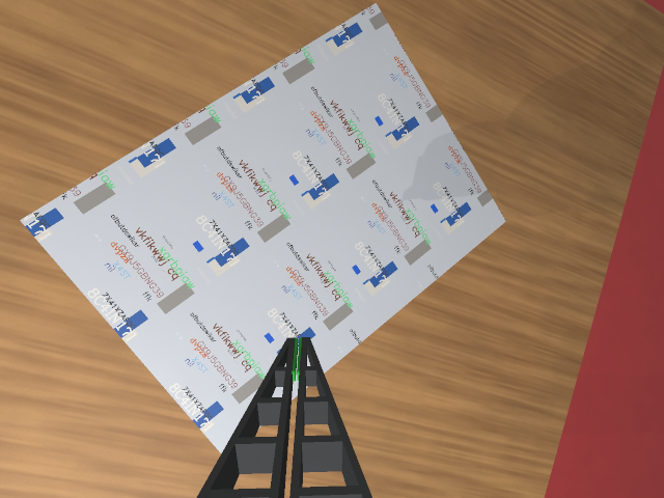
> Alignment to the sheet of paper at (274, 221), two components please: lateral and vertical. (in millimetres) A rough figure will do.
left: 24 / up: 8
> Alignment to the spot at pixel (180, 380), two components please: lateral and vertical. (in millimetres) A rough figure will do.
left: 90 / down: 88
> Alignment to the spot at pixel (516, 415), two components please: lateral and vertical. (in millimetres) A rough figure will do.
right: 184 / down: 172
